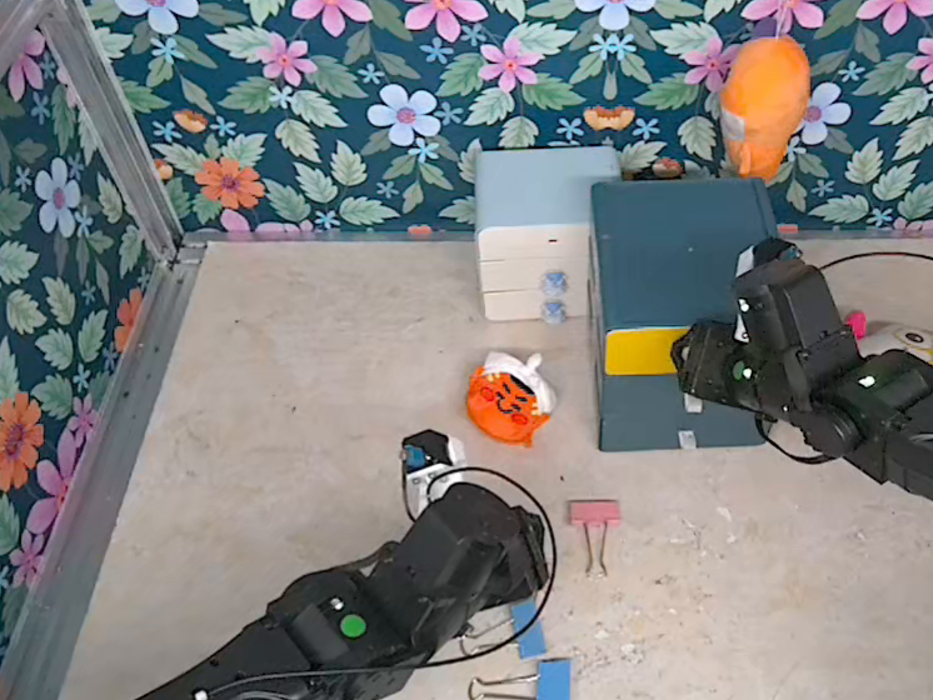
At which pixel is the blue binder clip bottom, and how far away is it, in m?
(554, 696), 0.850 m
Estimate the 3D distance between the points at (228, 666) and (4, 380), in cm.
58.6
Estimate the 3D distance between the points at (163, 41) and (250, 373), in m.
0.39
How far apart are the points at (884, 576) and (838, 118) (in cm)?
55.2
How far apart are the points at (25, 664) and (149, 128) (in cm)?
62.3
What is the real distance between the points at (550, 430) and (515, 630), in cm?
22.7
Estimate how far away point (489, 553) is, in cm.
60.2
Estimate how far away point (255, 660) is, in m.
0.53
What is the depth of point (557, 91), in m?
1.10
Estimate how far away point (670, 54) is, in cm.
105.8
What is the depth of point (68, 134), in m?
1.05
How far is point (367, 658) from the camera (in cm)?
54.8
